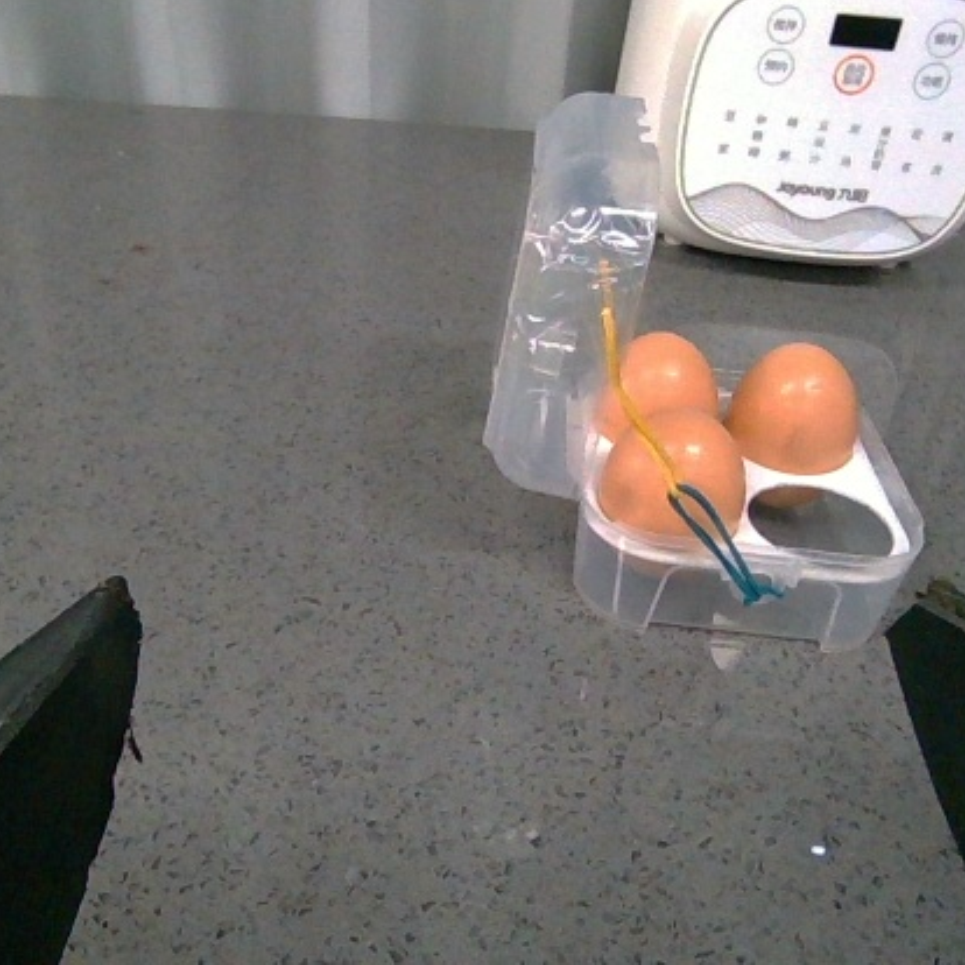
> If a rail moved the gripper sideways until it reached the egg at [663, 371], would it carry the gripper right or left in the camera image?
right
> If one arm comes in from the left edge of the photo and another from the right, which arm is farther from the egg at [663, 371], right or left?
left
